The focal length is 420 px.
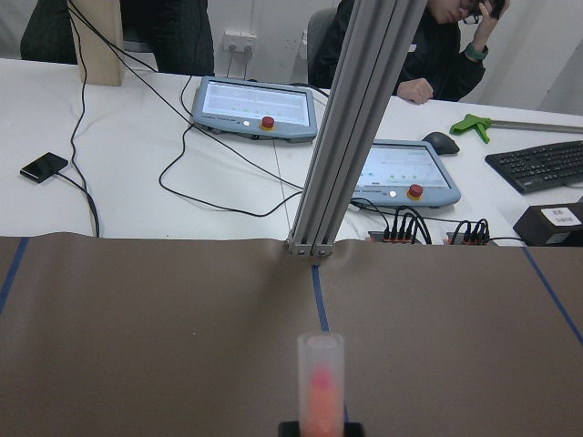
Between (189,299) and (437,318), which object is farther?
(437,318)

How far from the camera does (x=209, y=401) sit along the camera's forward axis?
18.47 inches

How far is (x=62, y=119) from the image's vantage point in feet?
3.063

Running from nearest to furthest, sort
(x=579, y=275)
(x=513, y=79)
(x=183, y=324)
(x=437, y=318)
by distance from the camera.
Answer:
1. (x=183, y=324)
2. (x=437, y=318)
3. (x=579, y=275)
4. (x=513, y=79)

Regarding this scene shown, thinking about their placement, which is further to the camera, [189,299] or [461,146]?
[461,146]

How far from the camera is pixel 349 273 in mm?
633

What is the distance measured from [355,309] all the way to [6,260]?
466 millimetres

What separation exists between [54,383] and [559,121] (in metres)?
1.560

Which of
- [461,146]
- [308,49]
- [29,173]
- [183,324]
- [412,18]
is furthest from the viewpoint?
[308,49]

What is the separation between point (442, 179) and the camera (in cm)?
98.4

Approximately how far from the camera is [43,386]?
1.468 feet

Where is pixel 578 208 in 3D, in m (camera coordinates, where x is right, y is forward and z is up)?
(0.642, 0.941, 0.028)

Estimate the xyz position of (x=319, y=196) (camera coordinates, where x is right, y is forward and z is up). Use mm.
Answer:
(36, 556, 32)

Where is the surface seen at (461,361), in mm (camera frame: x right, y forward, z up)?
(227, 564, -189)

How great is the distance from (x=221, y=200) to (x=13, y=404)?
500 mm

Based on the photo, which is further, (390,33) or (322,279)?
(322,279)

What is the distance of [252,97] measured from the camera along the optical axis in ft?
3.561

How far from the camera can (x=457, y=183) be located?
1043 mm

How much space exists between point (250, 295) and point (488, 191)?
73.6 centimetres

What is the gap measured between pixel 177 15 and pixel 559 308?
117.3 cm

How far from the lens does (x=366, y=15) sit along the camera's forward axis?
0.395 meters

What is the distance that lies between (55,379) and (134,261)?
17.3 centimetres

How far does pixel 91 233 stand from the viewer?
73.2 centimetres
